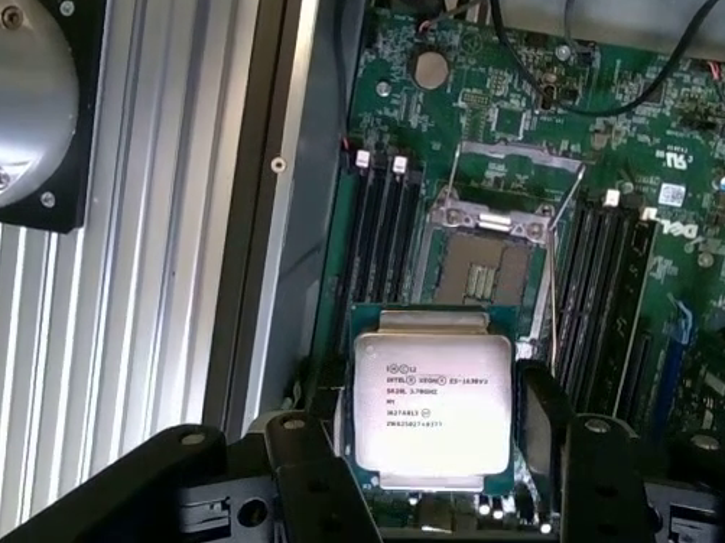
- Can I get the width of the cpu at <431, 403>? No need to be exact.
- About 4 centimetres.
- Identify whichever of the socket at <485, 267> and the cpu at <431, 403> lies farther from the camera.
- The farther one is the socket.
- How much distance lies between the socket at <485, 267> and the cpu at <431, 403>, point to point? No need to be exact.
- Approximately 19 centimetres.
